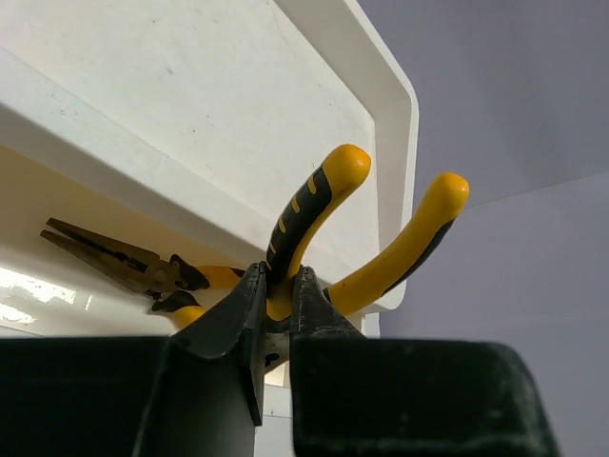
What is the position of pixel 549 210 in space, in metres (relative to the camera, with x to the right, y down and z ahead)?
(0.461, -0.039, 0.676)

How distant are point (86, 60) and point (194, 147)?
0.159ft

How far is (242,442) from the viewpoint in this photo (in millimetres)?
78

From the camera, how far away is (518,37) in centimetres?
43.0

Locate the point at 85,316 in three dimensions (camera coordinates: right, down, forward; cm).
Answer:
(-10.7, 4.2, 18.6)

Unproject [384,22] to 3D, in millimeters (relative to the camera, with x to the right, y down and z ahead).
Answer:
(100, -238, 421)

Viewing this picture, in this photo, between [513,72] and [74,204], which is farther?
[513,72]

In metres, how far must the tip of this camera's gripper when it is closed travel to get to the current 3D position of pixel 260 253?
0.023

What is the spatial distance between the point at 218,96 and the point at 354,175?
104 millimetres

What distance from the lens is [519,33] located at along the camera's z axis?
16.75 inches

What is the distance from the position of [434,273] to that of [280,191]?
655 mm

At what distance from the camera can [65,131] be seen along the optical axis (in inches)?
4.14

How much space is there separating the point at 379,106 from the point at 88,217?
24.0 centimetres

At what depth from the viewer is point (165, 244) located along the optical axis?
213mm

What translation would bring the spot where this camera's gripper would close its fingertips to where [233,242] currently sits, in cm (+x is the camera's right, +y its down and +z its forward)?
(-2.2, -1.2, 0.9)

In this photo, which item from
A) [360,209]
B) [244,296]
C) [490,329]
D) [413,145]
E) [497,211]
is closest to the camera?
[244,296]

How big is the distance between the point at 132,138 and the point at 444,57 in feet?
1.477

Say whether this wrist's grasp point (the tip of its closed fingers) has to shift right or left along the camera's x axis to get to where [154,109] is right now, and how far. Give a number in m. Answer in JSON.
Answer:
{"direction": "left", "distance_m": 0.051}

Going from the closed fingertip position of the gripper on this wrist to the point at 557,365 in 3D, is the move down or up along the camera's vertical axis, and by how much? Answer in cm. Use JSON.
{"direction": "down", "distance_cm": 19.6}

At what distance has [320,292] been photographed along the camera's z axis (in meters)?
0.111

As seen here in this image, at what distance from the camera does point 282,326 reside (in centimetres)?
12.8

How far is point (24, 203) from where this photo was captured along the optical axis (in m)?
0.166

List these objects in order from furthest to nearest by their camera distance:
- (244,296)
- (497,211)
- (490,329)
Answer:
1. (497,211)
2. (490,329)
3. (244,296)

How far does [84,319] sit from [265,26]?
19.6 centimetres

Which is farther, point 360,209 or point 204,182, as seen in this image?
point 360,209

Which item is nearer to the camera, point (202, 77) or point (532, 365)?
point (202, 77)

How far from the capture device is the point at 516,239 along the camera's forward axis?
695mm
